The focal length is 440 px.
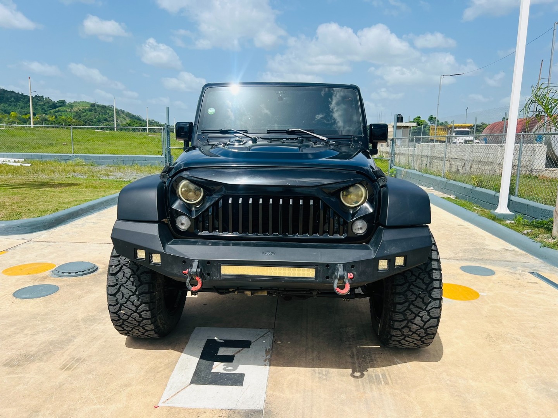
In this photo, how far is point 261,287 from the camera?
265 centimetres

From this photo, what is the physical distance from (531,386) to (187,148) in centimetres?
315

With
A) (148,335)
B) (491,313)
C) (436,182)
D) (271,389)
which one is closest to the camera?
(271,389)

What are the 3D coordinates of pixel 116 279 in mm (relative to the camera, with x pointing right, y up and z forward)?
(-1109, -481, 2975)

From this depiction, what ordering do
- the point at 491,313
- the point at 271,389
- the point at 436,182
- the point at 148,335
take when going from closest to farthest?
the point at 271,389
the point at 148,335
the point at 491,313
the point at 436,182

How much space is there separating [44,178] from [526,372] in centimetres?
1296

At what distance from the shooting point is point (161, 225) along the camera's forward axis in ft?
8.76

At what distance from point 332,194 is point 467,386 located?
1.46 m

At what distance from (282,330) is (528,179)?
27.8 feet

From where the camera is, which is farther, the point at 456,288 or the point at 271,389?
the point at 456,288

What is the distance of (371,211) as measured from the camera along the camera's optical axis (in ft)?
8.56

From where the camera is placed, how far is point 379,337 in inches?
125

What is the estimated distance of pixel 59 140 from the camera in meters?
26.8

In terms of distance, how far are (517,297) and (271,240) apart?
2865 millimetres

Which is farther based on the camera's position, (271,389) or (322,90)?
(322,90)

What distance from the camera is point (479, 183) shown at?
10234mm

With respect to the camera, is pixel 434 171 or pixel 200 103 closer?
pixel 200 103

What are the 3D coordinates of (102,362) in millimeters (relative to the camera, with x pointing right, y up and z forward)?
(-1172, -1021, 2896)

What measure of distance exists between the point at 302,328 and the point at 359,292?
65cm

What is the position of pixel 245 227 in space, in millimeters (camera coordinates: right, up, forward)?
(-209, -114, 2695)

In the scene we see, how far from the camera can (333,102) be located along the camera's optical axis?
3.95 metres

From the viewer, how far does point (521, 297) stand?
4184 millimetres

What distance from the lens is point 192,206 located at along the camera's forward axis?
269cm
